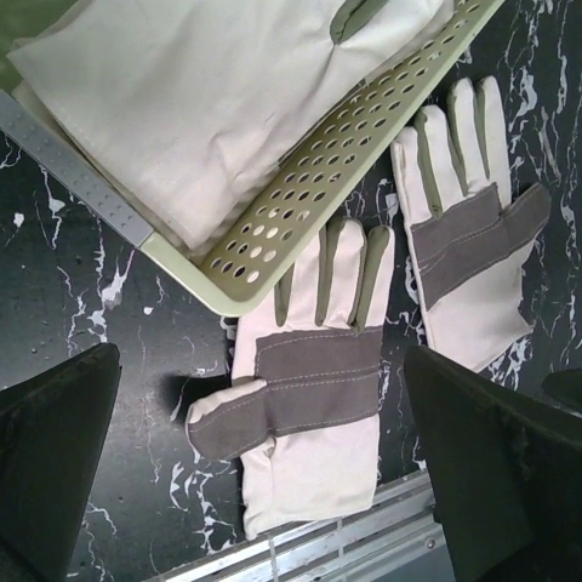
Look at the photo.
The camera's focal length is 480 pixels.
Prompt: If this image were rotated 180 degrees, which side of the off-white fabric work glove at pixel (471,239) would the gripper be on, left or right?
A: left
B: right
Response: B: right

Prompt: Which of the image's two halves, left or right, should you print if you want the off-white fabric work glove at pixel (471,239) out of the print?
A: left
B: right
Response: A: left

